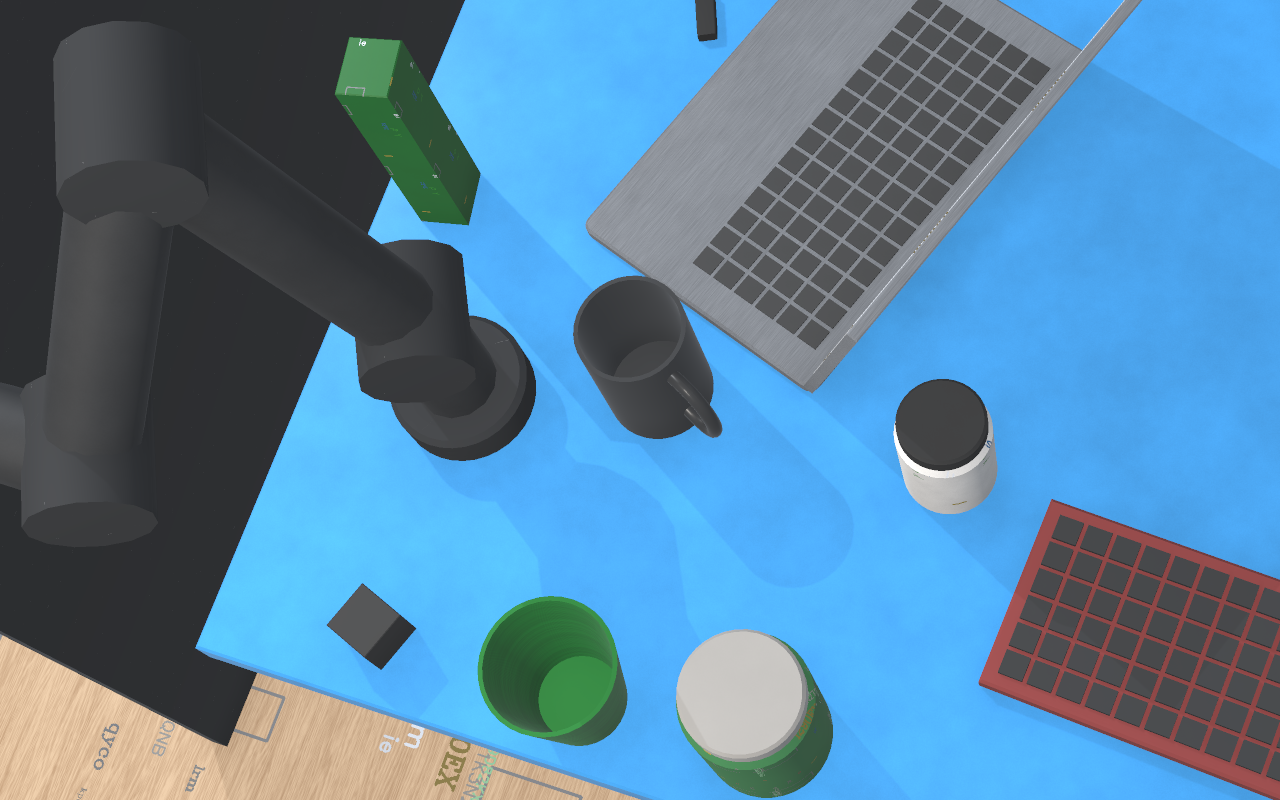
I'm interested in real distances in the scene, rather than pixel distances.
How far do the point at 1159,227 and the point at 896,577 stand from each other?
30.2cm

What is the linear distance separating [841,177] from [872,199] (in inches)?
1.12

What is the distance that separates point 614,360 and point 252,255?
1.115ft

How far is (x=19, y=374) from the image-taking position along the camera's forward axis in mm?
1701

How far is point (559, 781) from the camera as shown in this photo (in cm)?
215.5

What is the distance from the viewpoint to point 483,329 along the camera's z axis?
1423mm

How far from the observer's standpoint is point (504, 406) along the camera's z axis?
139.9cm

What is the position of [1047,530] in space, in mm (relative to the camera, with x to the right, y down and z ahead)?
(262, 84, 1315)

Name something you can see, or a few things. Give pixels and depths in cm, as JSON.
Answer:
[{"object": "mug", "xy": [636, 345], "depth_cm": 142.5}, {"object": "jar", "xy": [754, 713], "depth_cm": 120.1}]

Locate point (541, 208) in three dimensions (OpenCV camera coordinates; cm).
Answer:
(-7.2, -13.9, 148.8)

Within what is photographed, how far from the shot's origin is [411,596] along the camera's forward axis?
4.597ft

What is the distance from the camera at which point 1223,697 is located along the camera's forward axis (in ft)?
4.123

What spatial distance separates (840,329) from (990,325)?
10.1cm

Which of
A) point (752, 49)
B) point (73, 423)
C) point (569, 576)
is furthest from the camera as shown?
point (752, 49)

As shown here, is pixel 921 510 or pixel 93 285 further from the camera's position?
pixel 921 510

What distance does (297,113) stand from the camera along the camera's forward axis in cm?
203.2

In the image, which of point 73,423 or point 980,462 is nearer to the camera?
point 73,423

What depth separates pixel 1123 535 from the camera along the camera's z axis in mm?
1304
